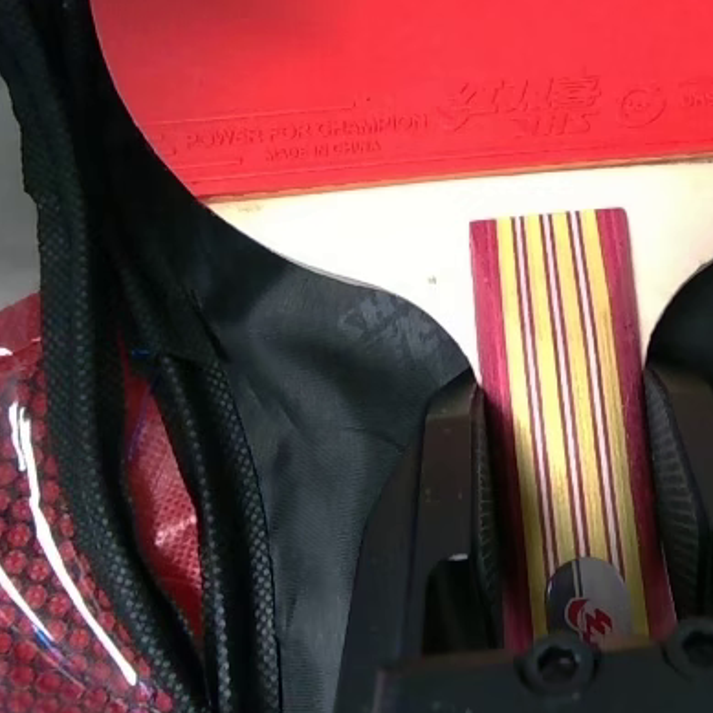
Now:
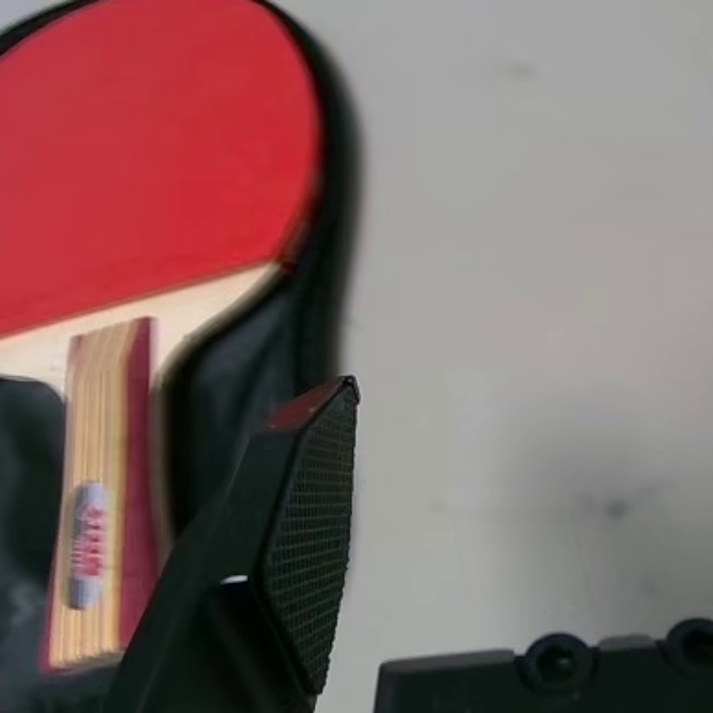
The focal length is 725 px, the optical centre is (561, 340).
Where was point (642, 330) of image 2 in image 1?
out of view
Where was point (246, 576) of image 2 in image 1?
on the gripper
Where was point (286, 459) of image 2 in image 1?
on the gripper
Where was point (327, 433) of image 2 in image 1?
on the gripper
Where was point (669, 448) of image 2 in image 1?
out of view
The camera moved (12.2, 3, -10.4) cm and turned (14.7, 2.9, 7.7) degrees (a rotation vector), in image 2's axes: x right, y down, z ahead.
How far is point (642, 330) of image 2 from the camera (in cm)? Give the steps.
In image 1: out of view, so can't triangulate
Depth by eye ≈ 22.3 cm
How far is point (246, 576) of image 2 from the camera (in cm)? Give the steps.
In image 1: it moves with the camera, so can't triangulate
Depth by eye ≈ 7.7 cm
